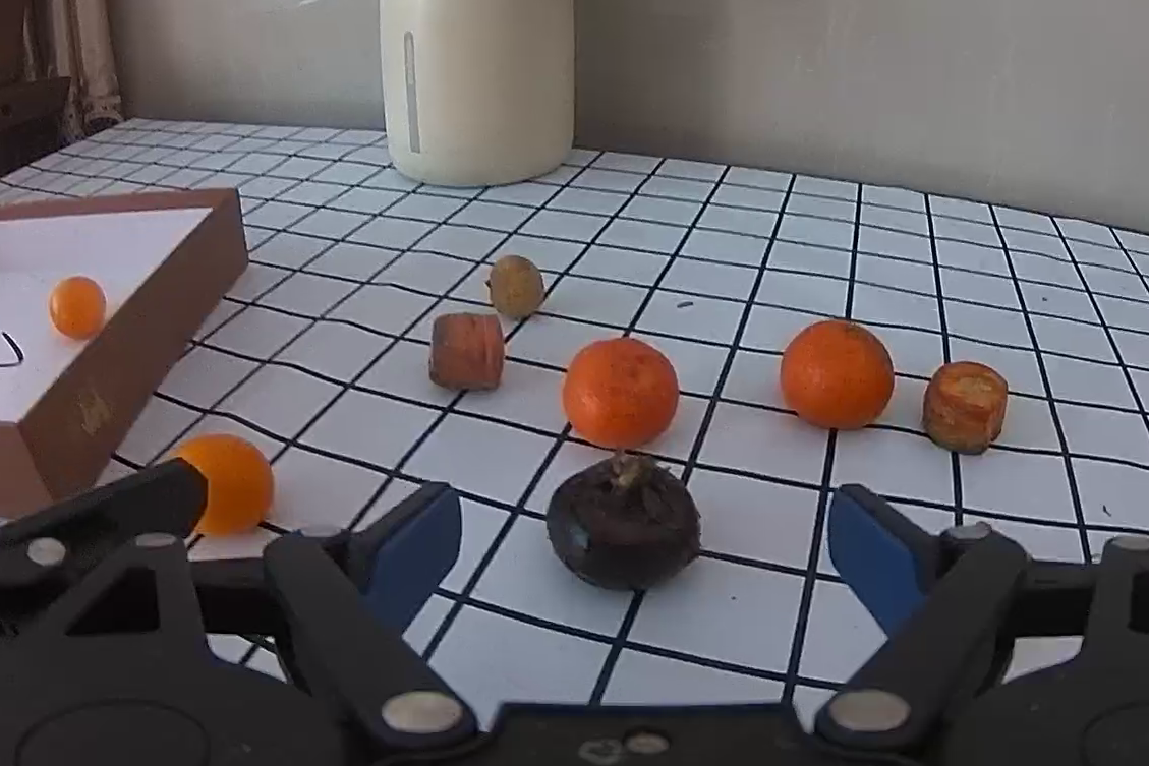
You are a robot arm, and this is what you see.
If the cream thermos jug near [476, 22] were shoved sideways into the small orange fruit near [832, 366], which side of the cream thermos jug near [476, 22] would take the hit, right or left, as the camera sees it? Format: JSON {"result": "right"}
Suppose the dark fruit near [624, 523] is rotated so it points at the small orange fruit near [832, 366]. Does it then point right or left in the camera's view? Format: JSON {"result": "right"}
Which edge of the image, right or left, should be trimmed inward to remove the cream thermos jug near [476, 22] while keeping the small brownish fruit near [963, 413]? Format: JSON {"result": "left"}
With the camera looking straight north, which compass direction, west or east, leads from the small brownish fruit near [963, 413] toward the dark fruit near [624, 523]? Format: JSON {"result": "west"}
